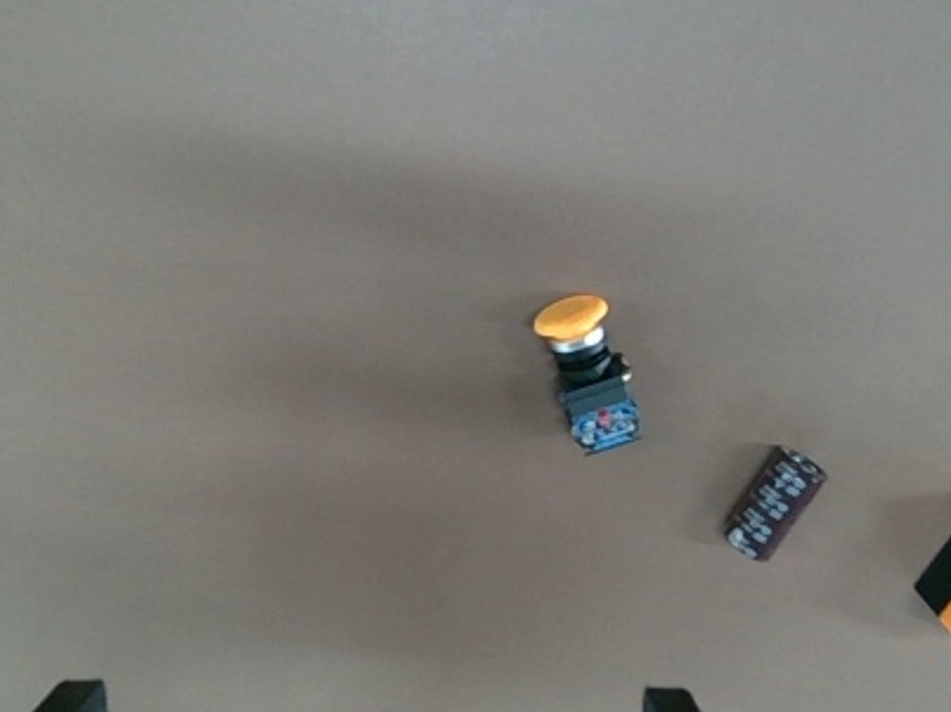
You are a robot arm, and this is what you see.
Query: side-to-side offset of the yellow-capped button @ [566, 320] from fingertips
Use m.
Result: 0.076 m to the right
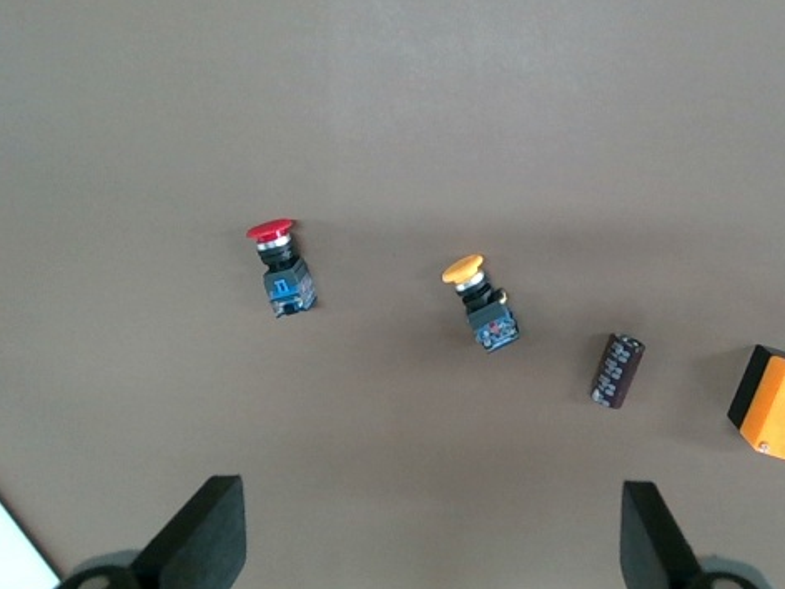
Query: side-to-side offset of the red-capped button @ [271, 230] from fingertips
Use m.
Result: 0.159 m to the left
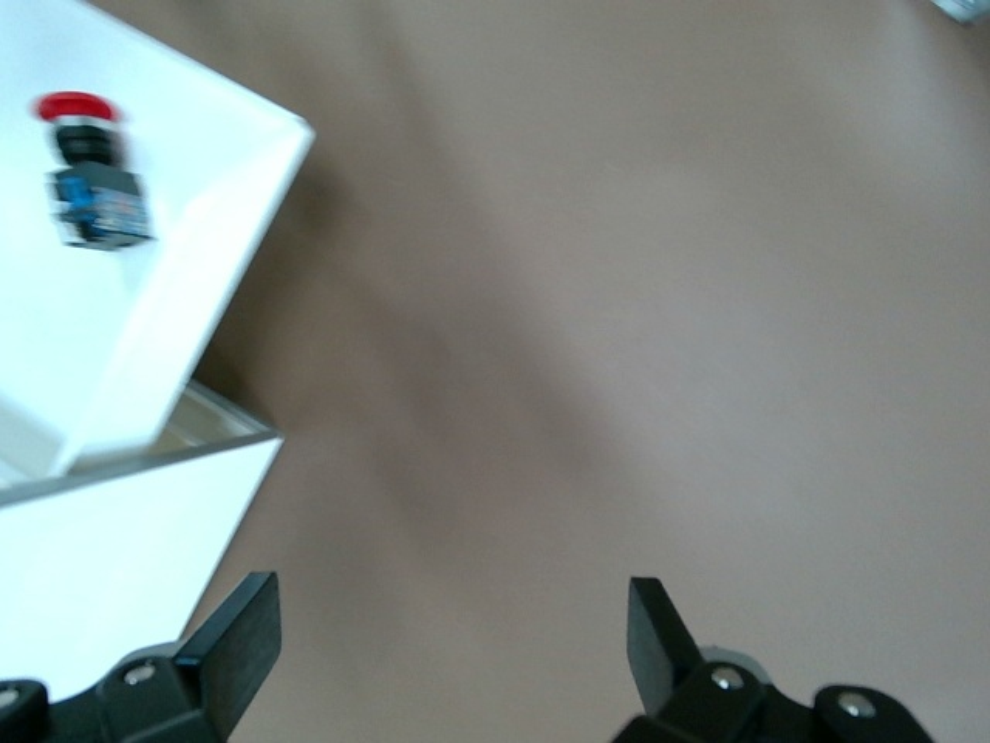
Query: side-to-side offset of the red-capped button @ [70, 101] from fingertips
Use m.
Result: 0.215 m to the left
